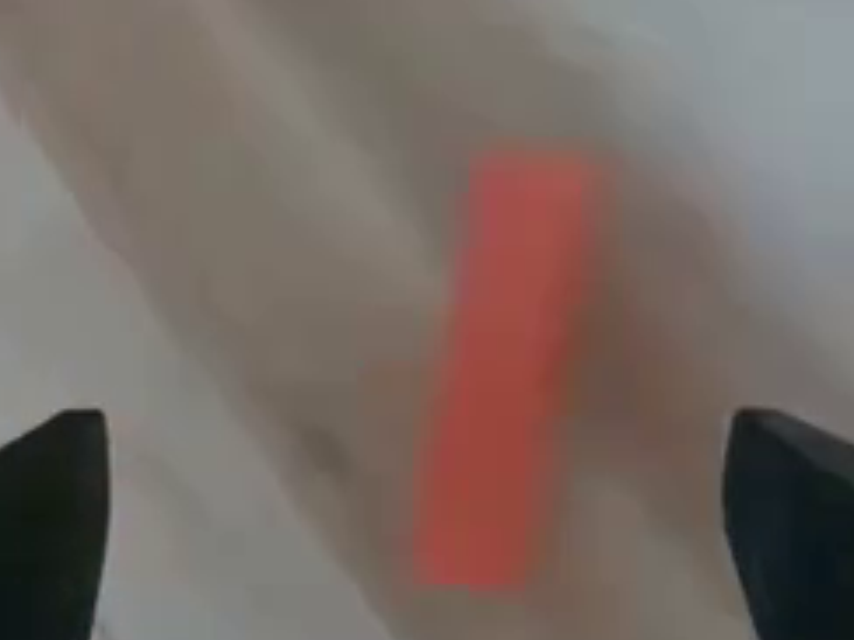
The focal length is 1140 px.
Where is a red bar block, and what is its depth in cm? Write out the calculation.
Location: (505, 365)
Edge pixels: (463, 586), (545, 152)
Apparent size = √((545 - 463)² + (586 - 152)²) = 442 px
Real size ≈ 6.0 cm
Distance from the camera = focal length × real size / apparent size = 1140 × 6.0 / 442 = 15.5 cm
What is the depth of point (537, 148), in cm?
18.2
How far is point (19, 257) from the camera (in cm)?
21.2
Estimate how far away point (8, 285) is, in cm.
21.3
